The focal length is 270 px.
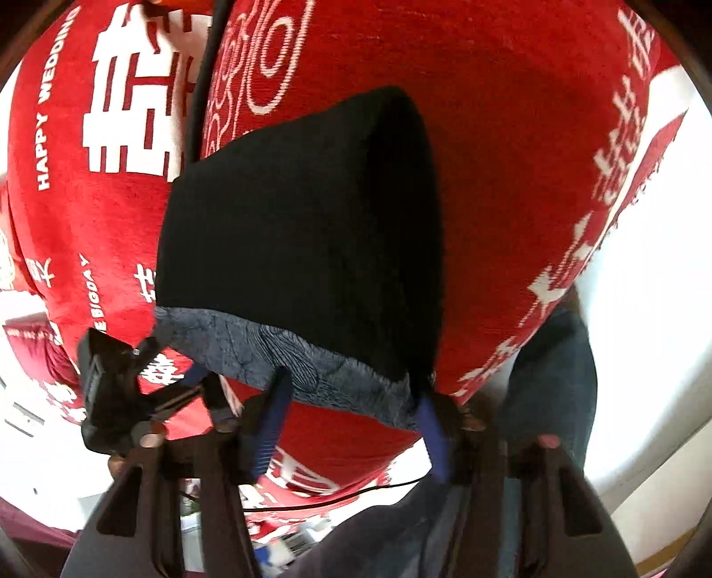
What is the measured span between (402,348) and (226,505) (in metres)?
0.087

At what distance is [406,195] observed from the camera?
0.093 metres

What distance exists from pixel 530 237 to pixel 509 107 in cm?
5.1

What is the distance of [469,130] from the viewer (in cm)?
7.5

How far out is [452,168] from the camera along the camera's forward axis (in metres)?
0.085

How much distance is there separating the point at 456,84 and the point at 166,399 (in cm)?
31.8

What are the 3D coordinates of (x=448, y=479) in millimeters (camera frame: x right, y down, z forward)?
(28, 50, 63)

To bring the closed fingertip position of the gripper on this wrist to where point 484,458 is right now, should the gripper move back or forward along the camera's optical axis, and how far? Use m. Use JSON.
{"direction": "back", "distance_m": 0.068}

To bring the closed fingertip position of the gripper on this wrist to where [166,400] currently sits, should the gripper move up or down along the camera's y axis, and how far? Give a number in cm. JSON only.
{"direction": "down", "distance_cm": 6.1}

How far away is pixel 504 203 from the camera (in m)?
0.085

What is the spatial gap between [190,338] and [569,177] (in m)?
0.219

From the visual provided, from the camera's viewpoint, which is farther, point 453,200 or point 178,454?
point 453,200

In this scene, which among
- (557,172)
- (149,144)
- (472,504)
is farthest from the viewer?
(149,144)

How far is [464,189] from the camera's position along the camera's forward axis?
0.088 meters

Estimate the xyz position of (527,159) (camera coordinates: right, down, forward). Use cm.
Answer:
(6.3, -5.1, 7.2)

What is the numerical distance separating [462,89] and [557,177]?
4.7 centimetres

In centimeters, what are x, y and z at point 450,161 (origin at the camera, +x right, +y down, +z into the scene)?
(3.6, -5.0, 8.4)

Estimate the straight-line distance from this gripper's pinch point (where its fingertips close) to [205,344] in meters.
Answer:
0.096

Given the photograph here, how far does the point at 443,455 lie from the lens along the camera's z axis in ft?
0.228

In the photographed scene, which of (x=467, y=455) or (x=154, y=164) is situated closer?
(x=467, y=455)

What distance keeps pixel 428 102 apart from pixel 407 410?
0.126m

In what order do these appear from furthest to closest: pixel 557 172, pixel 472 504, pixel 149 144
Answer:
1. pixel 149 144
2. pixel 557 172
3. pixel 472 504

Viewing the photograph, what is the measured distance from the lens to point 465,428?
0.075 m

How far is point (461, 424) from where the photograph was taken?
0.078 metres

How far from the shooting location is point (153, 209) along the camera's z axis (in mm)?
388

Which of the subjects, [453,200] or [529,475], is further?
[453,200]

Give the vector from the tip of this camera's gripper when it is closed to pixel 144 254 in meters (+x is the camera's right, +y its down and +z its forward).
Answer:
(-0.425, -0.136, 0.313)
